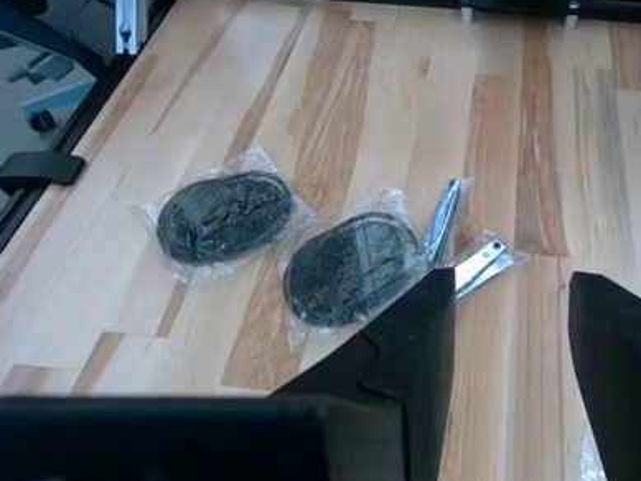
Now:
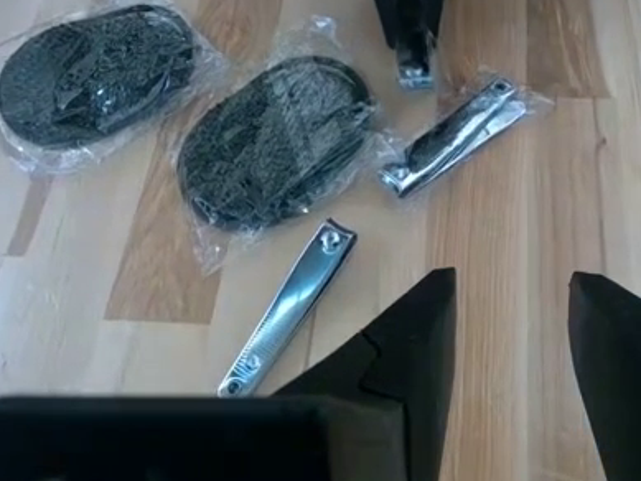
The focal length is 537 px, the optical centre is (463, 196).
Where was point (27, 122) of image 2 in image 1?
[177, 245]
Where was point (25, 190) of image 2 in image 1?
[170, 293]
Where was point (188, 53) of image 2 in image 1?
[288, 207]
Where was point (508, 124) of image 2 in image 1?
[501, 270]
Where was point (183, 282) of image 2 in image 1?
[276, 363]
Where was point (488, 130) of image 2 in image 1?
[488, 273]
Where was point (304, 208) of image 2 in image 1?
[363, 317]
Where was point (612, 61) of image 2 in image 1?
[572, 232]
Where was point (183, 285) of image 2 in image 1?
[276, 366]
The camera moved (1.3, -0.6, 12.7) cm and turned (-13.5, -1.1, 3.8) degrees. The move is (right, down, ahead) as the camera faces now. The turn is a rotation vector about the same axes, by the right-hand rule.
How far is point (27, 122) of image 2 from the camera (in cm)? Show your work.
Match in image 1: (177, 245)
Lens distortion: small
Without the rotation = (177, 245) rotated by (13.5, 1.1, -3.8) degrees = (189, 137)
Disparity in x = 189 − 27 = 162 px
Pixels from centre = 189 − 463 = -274 px
Depth = (focal length × move right − pixels from centre × move ahead) ÷ disparity = (537 × 1.3 − (-274) × 12.7) ÷ 162 = (698.1 − (-3479.8)) ÷ 162 = 4177.9 ÷ 162 = 25.8 cm
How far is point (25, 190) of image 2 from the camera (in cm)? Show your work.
Match in image 1: (170, 293)
Lens distortion: small
Without the rotation = (170, 293) rotated by (13.5, 1.1, -3.8) degrees = (191, 183)
Disparity in x = 191 − 25 = 166 px
Pixels from centre = 191 − 463 = -272 px
Depth = (focal length × move right − pixels from centre × move ahead) ÷ disparity = (537 × 1.3 − (-272) × 12.7) ÷ 166 = (698.1 − (-3454.4)) ÷ 166 = 4152.5 ÷ 166 = 25.0 cm
